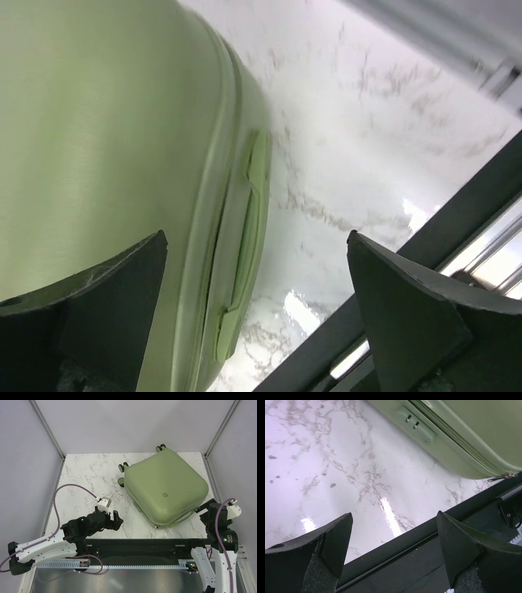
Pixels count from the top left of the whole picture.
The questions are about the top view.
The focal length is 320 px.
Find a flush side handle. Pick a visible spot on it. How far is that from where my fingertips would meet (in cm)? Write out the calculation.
Where the fingertips would meet: pixel (255, 241), depth ~ 14.9 cm
Flush side handle: pixel (244, 237), depth ~ 32.1 cm
Ahead = object depth - fingertip depth = 32.1 - 14.9 = 17.2 cm
Right of the fingertips ~ -1.2 cm
Down from the fingertips ~ 2.0 cm
Total distance = sqrt(ahead**2 + right**2 + down**2) = sqrt(17.2**2 + (-1.2)**2 + 2.0**2) = 17.4 cm
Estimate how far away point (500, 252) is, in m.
0.286
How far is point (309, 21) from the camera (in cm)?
35.8
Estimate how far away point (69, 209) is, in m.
0.184
